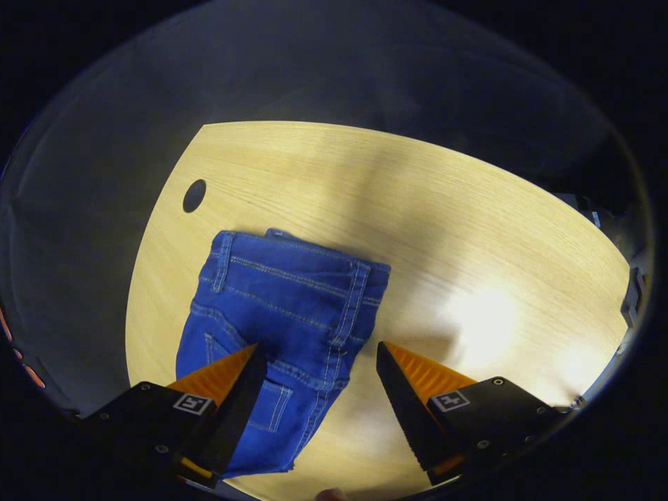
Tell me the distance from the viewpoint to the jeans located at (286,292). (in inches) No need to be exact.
Relative to the camera, the jeans located at (286,292) sits at a depth of 6 in.
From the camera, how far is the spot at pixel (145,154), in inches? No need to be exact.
From where the picture was taken, the spot at pixel (145,154) is about 9 in away.
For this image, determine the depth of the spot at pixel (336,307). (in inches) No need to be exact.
The spot at pixel (336,307) appears at a camera distance of 6 in.
